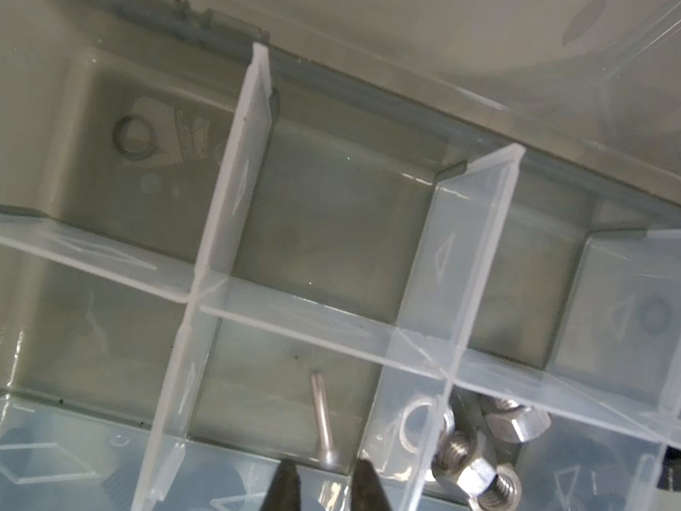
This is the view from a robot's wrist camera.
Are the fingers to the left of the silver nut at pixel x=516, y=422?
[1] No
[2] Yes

2

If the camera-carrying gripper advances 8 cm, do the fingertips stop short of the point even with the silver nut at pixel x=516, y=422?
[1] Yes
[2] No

2

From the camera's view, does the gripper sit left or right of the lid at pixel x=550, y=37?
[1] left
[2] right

1

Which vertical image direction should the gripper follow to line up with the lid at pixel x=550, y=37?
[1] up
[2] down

1

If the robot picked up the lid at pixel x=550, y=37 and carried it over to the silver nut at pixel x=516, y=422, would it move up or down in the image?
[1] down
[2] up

1

